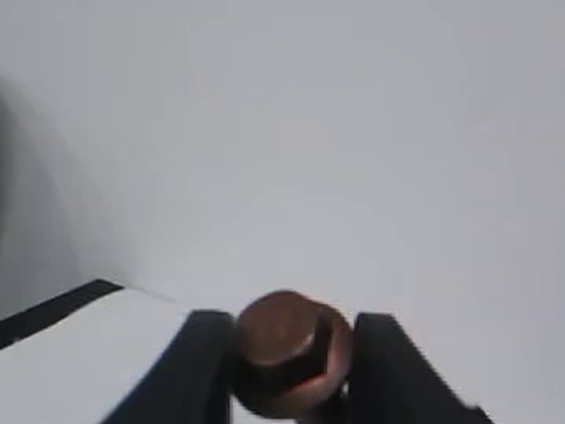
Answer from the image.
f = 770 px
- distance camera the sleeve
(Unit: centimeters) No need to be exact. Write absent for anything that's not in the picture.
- absent
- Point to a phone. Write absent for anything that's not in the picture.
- absent
- From where this photo was taken, how far away is the surface at (485, 137)? (Unit: centimeters) No need to be exact.
- I'd say 63 centimetres.
- bolt visible? Reply YES or NO.
- YES
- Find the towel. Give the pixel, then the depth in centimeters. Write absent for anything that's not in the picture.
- absent
- Could you tell me how far apart the surface at (509, 290) and the surface at (172, 5) really are? (Unit: centimeters) No need to be exact.
- About 41 centimetres.
